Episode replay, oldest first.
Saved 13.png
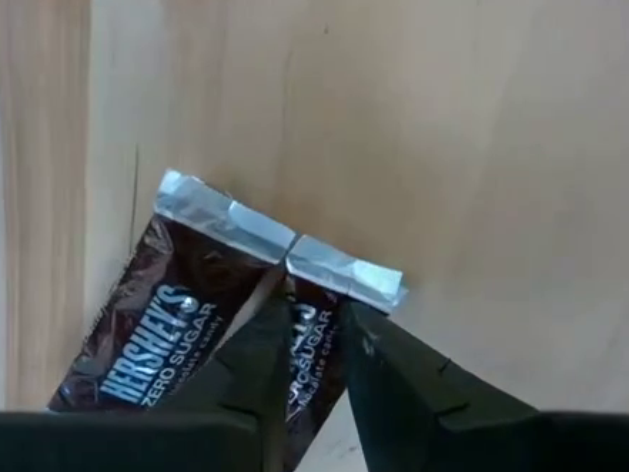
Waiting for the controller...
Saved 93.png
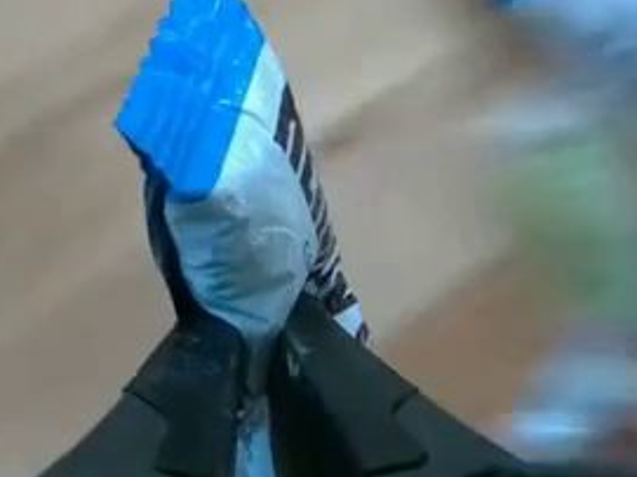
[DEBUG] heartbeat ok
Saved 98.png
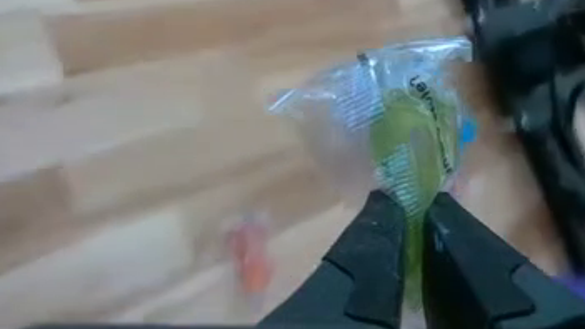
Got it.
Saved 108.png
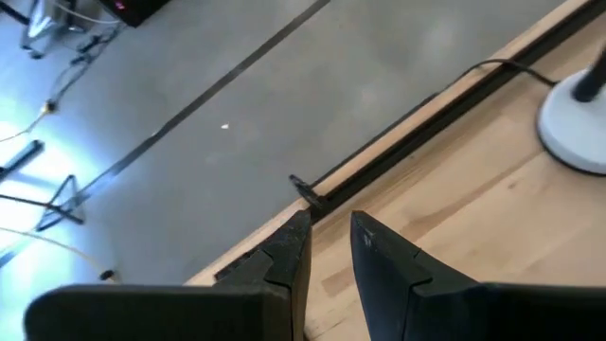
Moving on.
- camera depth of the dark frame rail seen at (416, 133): 0.416 m
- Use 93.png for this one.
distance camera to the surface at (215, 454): 0.064 m
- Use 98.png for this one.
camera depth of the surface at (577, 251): 0.514 m
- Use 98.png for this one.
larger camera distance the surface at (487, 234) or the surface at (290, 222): The surface at (290, 222)
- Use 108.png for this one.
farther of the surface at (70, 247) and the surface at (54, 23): The surface at (54, 23)
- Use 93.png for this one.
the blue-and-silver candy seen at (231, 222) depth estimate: 0.091 m
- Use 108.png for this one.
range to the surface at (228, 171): 1.624 m
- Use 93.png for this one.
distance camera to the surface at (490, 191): 0.176 m
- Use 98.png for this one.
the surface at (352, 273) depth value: 0.072 m
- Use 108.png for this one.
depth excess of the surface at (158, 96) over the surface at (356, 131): 0.610 m
